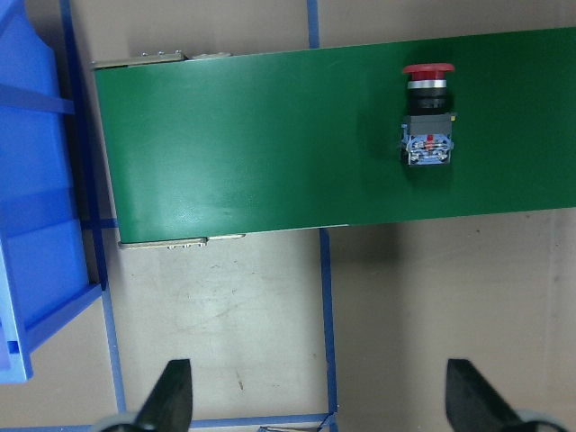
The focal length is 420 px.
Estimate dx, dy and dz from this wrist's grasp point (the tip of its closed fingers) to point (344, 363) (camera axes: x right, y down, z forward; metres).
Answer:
(0.047, 0.104, 0.303)

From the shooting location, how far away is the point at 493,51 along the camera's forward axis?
0.340m

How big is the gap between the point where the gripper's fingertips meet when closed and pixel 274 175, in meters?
0.222

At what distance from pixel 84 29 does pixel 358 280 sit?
37.4cm

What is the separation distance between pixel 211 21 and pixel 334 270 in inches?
10.99

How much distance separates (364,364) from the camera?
0.463 meters

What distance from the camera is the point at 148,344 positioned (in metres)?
0.461

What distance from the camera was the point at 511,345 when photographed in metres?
0.458

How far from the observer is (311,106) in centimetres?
35.0

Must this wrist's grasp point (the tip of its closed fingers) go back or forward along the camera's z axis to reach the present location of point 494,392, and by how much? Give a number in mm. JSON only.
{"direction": "back", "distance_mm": 40}

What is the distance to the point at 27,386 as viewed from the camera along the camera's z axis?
470 millimetres

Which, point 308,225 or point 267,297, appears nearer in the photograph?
point 308,225

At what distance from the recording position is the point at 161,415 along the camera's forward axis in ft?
0.366

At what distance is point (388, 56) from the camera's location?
13.48 inches

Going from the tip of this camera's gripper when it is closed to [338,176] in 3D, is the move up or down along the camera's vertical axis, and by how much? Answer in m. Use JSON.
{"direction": "up", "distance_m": 0.093}

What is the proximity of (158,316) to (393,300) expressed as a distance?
0.256 metres

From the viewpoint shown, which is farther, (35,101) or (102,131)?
(102,131)

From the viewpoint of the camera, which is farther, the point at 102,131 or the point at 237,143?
the point at 102,131

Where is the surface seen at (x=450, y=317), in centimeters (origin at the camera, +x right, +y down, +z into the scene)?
(17.4, 10.8, 45.3)

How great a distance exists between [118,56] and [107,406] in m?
0.381

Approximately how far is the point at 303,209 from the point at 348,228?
91mm

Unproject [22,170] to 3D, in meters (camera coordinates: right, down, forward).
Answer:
(-0.221, -0.039, 0.343)

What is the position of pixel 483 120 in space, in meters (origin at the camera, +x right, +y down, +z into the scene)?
(0.162, -0.082, 0.349)

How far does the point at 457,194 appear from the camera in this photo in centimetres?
35.9

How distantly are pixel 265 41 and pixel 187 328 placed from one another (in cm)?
31.1
